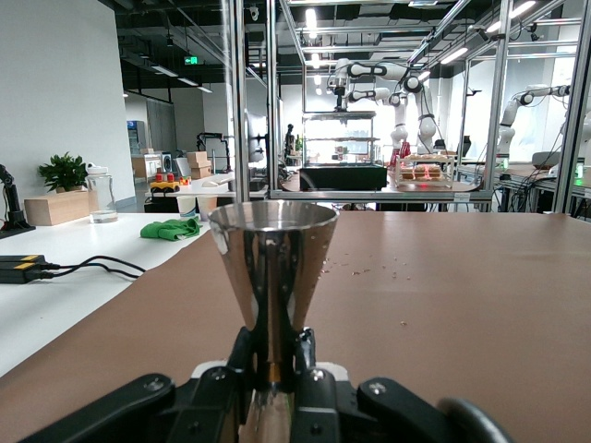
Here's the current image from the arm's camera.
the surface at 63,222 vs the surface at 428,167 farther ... The surface at 428,167.
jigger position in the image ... 272,268
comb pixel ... Comb not visible.
